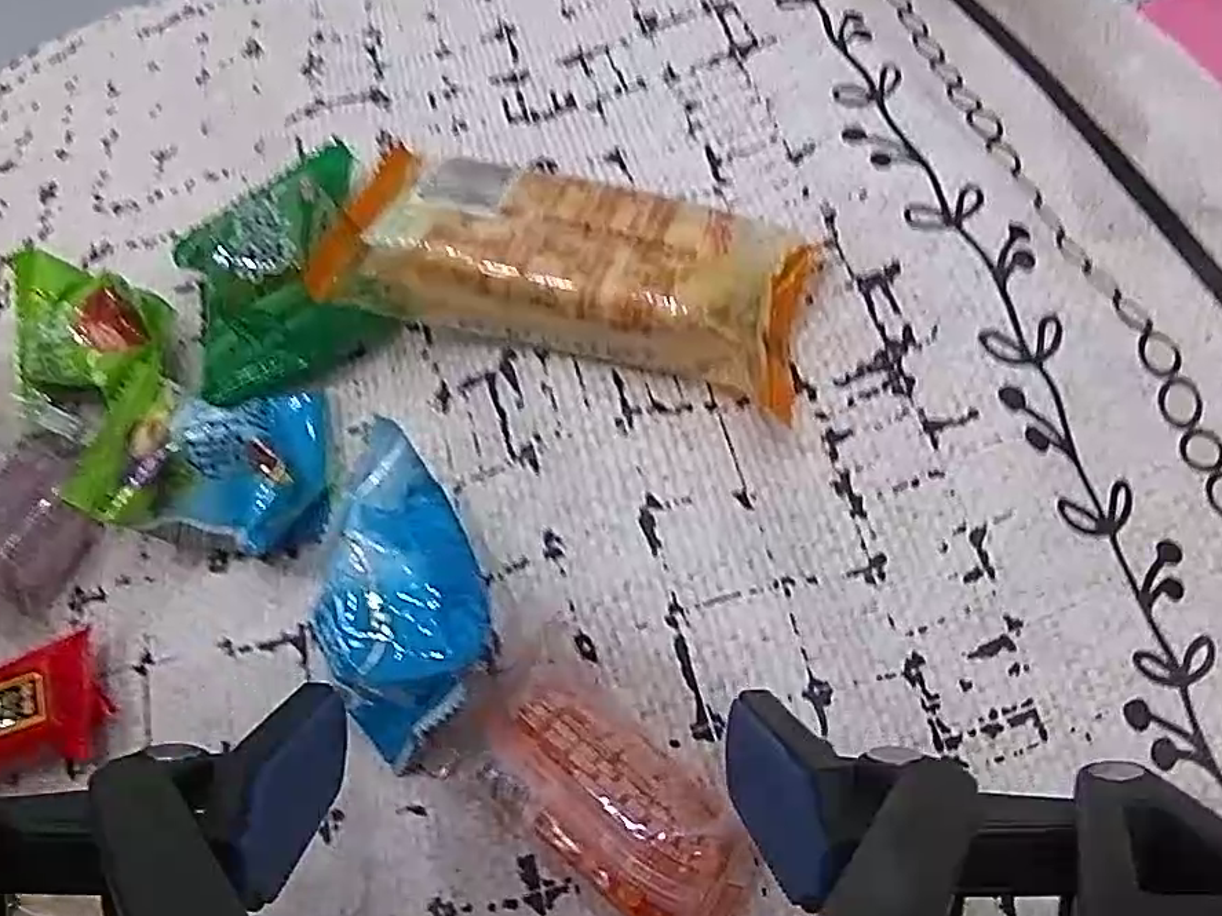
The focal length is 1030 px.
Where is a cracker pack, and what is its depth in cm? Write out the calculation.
Location: (587, 276)
Endpoints: (340, 207), (796, 326)
Size in the image = √((796 − 340)² + (326 − 207)²) = 471 px
Actual size ≈ 10.2 cm
Depth = focal length × actual size ÷ size in the image = 1030 × 10.2 ÷ 471 = 22.3 cm
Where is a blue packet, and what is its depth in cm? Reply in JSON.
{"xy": [401, 590], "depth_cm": 18.3}
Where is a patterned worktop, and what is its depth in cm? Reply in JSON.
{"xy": [919, 448], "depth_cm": 19.6}
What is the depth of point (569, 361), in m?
0.220
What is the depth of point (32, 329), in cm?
24.1
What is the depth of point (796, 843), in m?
0.094
